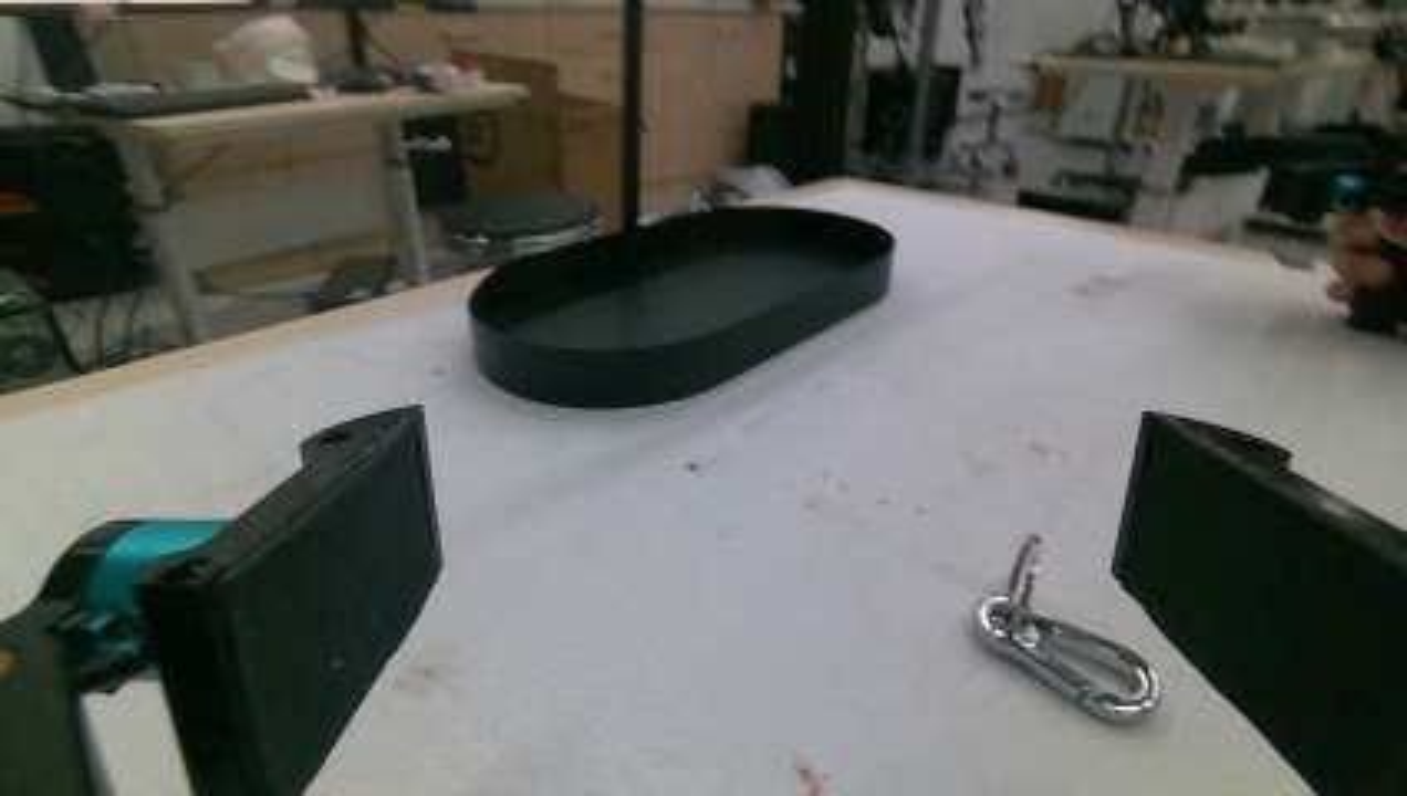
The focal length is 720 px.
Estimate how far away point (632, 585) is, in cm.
22.5
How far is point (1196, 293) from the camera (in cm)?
49.9
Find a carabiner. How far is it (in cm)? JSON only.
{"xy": [1060, 645], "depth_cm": 20.5}
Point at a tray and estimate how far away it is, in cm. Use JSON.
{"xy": [681, 306], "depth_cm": 45.8}
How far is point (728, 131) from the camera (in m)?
3.12
